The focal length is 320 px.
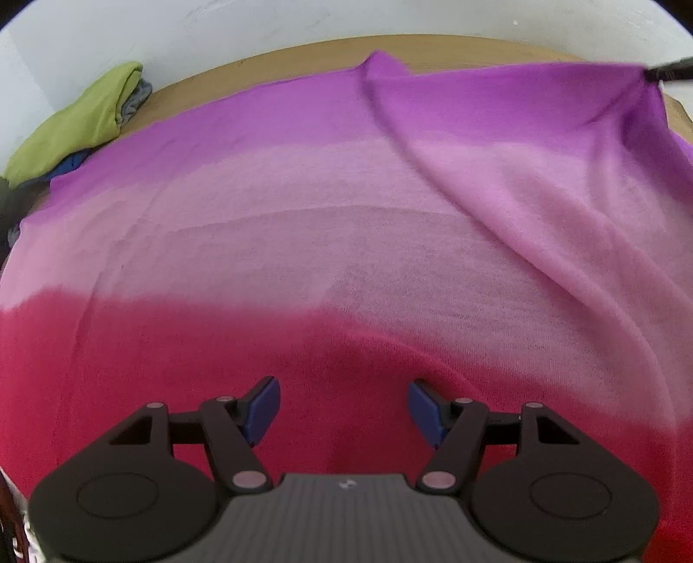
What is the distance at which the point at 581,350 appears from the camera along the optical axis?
15.1cm

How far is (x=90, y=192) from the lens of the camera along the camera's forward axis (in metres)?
0.390

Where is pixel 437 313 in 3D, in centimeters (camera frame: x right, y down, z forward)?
(5.2, 1.2, 18.4)

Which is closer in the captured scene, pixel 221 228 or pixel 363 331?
pixel 363 331

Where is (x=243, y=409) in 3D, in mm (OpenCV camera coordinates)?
(-33, 36, 94)

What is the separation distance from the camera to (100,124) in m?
0.462

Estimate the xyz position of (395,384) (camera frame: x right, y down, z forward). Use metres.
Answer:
(0.024, 0.047, 0.162)

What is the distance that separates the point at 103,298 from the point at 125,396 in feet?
0.399

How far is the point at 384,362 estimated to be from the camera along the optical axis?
0.167 meters

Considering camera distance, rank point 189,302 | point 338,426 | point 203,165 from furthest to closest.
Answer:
point 203,165 → point 189,302 → point 338,426

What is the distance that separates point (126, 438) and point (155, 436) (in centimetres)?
1.2

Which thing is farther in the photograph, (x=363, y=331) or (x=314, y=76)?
(x=314, y=76)

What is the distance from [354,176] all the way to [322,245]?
0.246ft

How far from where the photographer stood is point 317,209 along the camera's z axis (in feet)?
0.814

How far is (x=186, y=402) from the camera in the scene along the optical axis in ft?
0.597

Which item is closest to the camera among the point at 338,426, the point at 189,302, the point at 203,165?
the point at 338,426

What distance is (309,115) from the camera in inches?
12.98

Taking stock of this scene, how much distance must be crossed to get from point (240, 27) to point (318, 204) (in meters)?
0.566

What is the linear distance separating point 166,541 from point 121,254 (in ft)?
1.107

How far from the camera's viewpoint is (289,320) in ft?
0.648

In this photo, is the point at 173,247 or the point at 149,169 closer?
the point at 173,247

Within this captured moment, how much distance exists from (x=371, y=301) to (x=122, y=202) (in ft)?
1.203

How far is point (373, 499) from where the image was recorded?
5.1 cm
